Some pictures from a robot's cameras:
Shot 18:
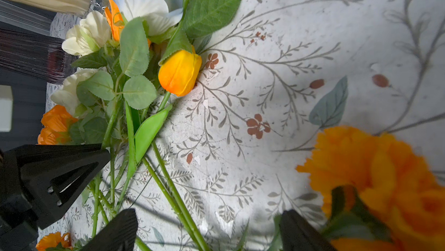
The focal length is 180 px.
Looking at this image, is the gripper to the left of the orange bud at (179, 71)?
no
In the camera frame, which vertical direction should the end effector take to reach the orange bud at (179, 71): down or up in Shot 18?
up
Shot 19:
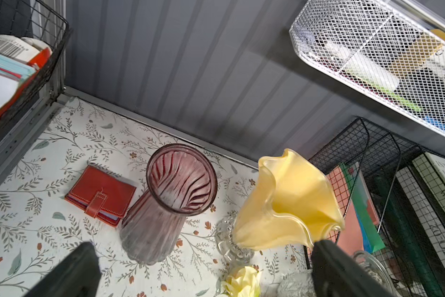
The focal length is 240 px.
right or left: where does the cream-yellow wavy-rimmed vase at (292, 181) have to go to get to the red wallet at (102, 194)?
left
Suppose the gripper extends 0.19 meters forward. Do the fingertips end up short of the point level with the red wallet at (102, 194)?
yes
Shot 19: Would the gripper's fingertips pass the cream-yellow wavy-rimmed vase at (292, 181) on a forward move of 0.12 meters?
no
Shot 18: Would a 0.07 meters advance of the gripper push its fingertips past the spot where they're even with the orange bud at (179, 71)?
no
